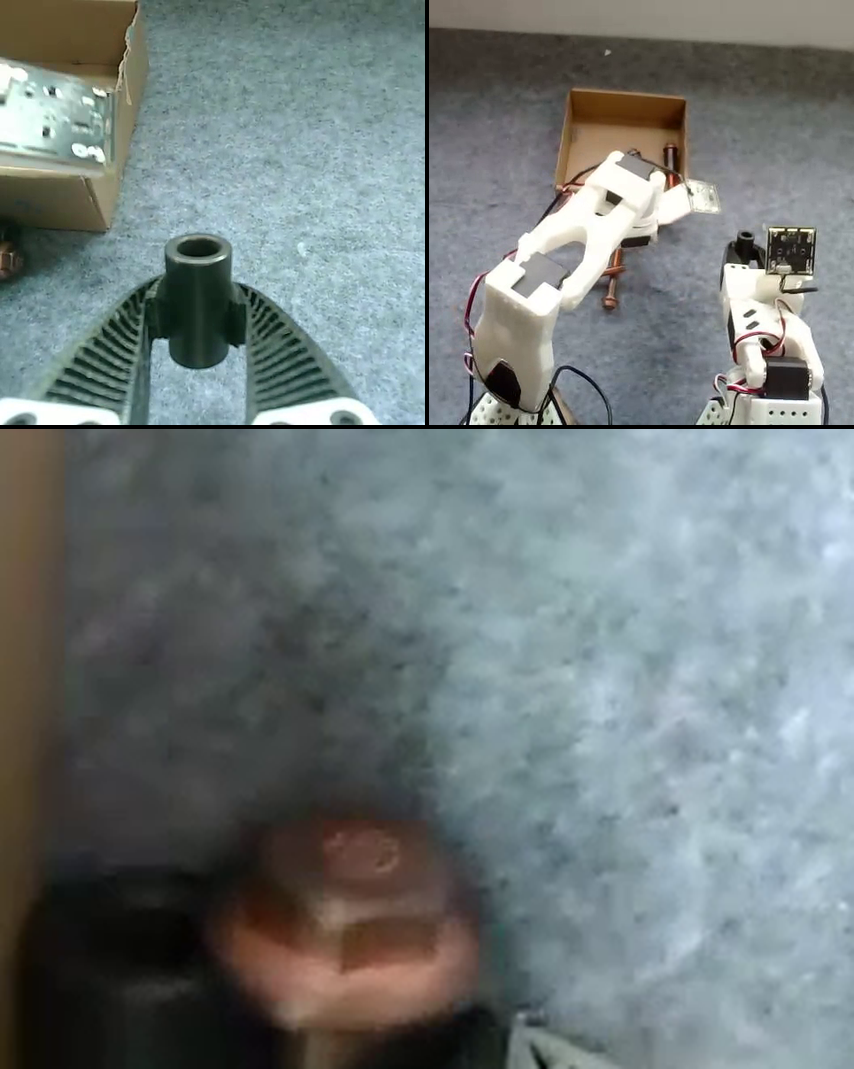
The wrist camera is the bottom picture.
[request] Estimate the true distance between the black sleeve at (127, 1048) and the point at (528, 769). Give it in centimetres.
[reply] 3.6
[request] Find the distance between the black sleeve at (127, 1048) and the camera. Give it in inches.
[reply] 4.3
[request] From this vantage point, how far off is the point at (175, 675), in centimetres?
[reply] 11.2
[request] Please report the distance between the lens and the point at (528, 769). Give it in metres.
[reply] 0.113
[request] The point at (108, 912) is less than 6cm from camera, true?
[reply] No.
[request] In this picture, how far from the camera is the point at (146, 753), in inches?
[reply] 4.5
